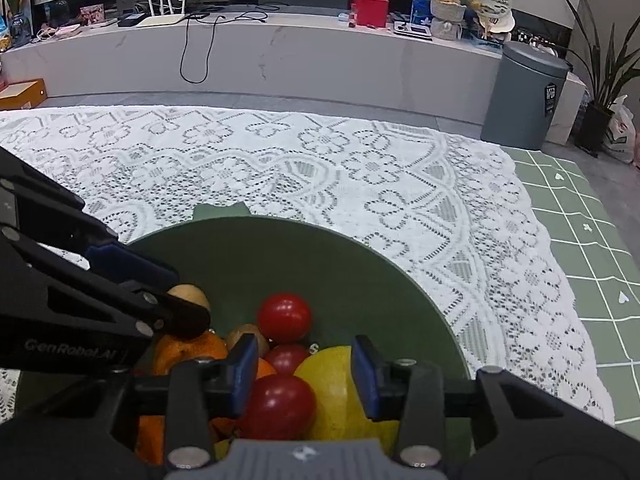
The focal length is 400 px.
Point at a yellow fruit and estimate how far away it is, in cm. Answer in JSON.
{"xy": [193, 291], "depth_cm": 19.6}
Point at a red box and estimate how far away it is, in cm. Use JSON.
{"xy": [371, 8], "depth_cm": 132.4}
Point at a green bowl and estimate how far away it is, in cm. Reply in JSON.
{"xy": [242, 258], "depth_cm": 22.4}
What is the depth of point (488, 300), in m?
0.283
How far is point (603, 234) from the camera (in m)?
0.355
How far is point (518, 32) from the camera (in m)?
1.330
